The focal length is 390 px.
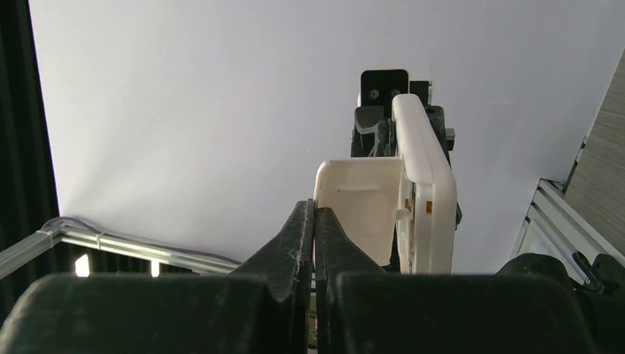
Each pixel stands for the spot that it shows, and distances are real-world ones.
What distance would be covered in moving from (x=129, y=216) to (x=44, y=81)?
30.1cm

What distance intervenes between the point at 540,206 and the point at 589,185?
126mm

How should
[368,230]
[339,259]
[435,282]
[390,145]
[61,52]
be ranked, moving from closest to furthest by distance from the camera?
[435,282] → [339,259] → [368,230] → [390,145] → [61,52]

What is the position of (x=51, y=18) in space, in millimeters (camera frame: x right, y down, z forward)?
(-458, -280, 675)

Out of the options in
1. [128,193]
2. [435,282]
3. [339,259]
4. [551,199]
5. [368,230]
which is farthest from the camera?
[128,193]

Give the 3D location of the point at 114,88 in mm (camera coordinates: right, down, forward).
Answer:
(-361, -163, 704)

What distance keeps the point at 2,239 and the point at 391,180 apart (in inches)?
103.54

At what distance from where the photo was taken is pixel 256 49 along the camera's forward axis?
0.638 metres

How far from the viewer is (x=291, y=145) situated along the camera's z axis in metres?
0.690

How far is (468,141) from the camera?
63.7 cm

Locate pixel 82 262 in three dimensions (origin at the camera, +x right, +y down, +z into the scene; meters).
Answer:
(-1.596, 0.590, 2.688)

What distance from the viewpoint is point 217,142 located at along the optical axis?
2.333 feet

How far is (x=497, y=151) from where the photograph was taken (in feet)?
2.086

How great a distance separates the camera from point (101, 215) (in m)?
0.816

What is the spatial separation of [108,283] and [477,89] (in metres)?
0.654

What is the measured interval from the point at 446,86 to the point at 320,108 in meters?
0.208

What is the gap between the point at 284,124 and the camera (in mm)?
678

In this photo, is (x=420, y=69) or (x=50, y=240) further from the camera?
(x=50, y=240)

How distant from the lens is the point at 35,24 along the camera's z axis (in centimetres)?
68.4

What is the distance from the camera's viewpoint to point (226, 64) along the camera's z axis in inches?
25.77

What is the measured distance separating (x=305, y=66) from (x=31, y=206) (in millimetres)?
2297

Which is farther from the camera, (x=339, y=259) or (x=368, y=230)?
(x=368, y=230)

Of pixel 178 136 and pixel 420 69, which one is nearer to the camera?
pixel 420 69
